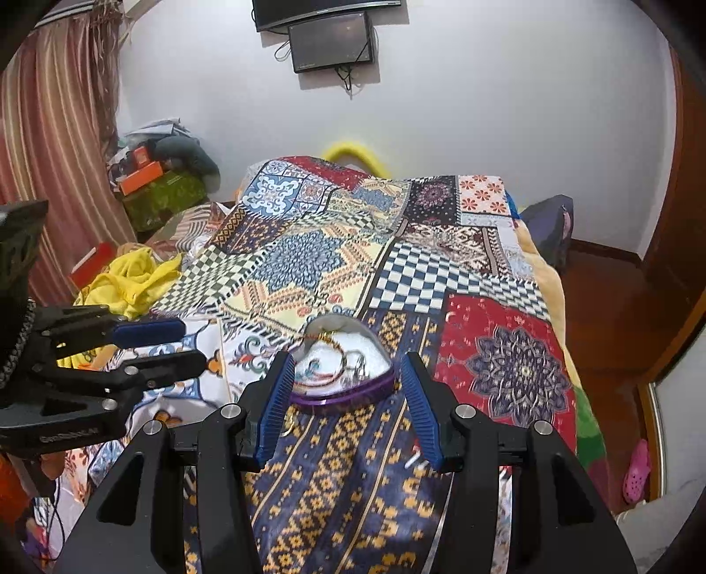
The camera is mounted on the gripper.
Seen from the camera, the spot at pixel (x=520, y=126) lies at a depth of 93.4 centimeters.
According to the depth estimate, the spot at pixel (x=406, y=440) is 18.2 centimeters from the camera.
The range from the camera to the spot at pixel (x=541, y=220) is 102.4 centimeters.
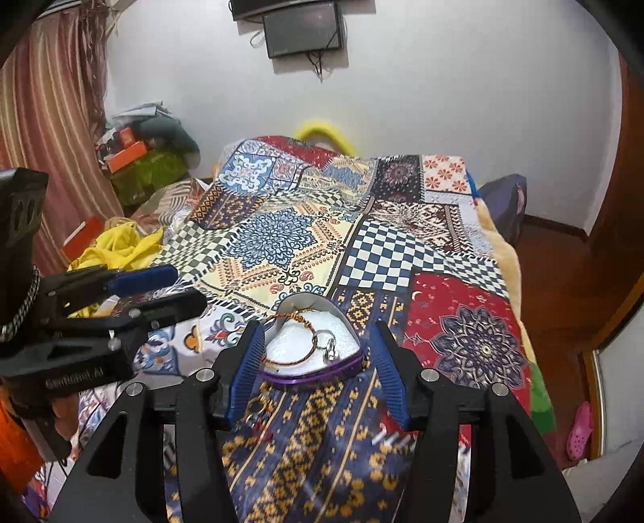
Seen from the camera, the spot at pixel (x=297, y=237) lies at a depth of 34.8 centimeters.
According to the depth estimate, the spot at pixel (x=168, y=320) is 11.9 centimeters from the camera.
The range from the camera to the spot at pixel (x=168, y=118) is 123.3 centimeters.
